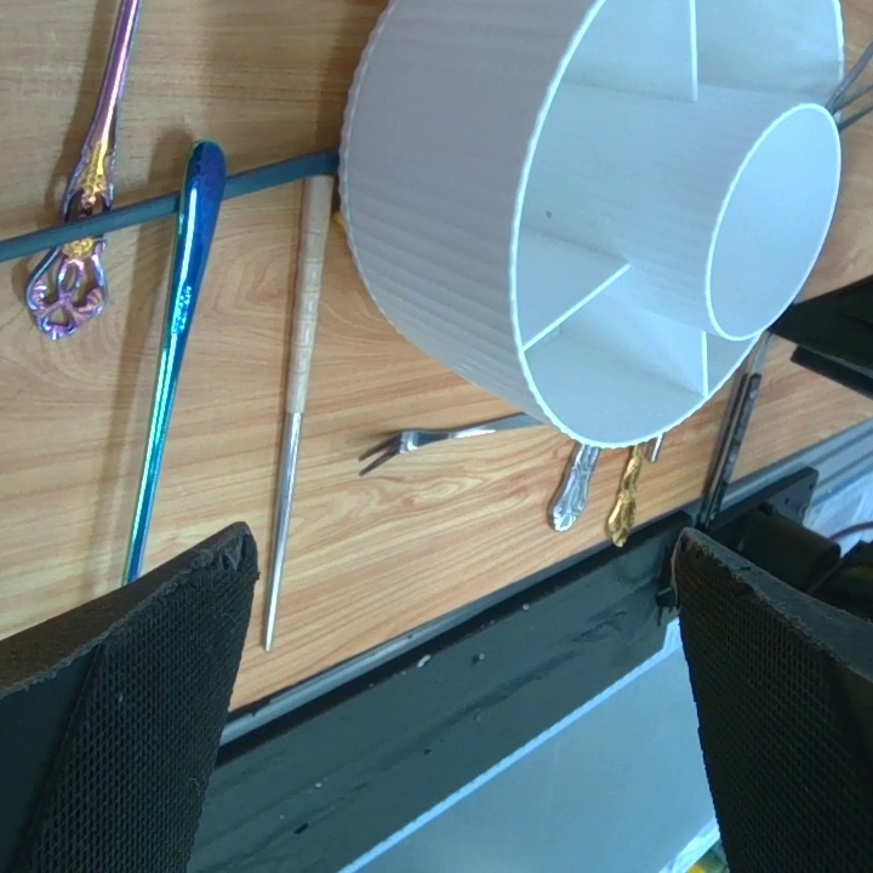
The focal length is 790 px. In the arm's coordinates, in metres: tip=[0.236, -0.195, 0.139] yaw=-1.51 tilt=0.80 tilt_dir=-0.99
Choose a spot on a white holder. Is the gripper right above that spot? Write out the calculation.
White holder: pixel (445, 218)
Where the gripper would land: (188, 354)
Error right in the image ≈ 0.049 m
Error up in the image ≈ 0.042 m
Image right, in the arm's axes = (cos(yaw), sin(yaw)) = (cos(-1.51), sin(-1.51)) = (0.061, -0.998)
Image up, in the arm's axes = (-sin(yaw), cos(yaw)) = (0.998, 0.061)
Move = error right × image right + error up × image up = 0.049 × (0.061, -0.998) + 0.042 × (0.998, 0.061) = (0.045, -0.046) m
New position = tip + move = (0.236, -0.195) + (0.045, -0.046) = (0.281, -0.241) m
Distance to move = √(0.045² + (-0.046)²) = 0.064 m
Lined up (within 0.02 m)? 0.064 ≥ 0.02, so no
